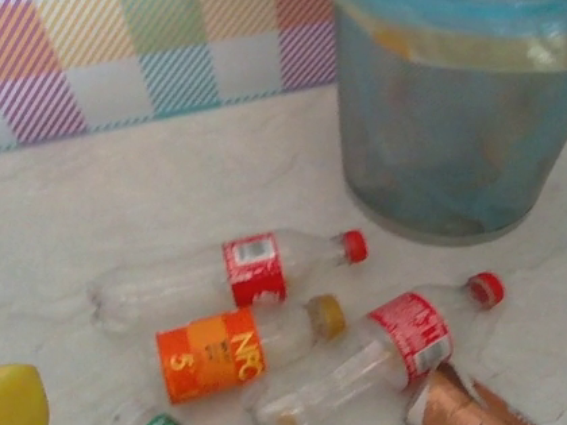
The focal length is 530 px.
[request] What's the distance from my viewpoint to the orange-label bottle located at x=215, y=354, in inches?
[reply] About 15.6 in.
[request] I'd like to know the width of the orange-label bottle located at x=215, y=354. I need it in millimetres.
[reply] About 74 mm.
